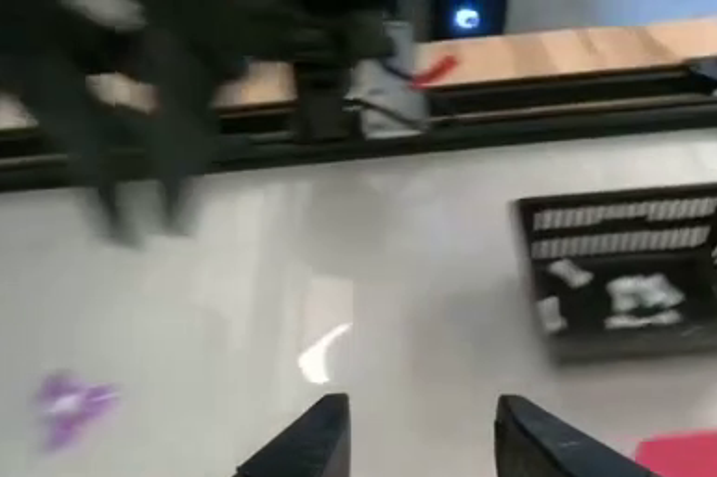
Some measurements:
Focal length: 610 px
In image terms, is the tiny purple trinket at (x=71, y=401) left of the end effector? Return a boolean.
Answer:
True
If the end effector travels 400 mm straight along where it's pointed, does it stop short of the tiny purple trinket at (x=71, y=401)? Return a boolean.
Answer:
False
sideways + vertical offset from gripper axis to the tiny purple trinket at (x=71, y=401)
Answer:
209 mm to the left, then 126 mm down
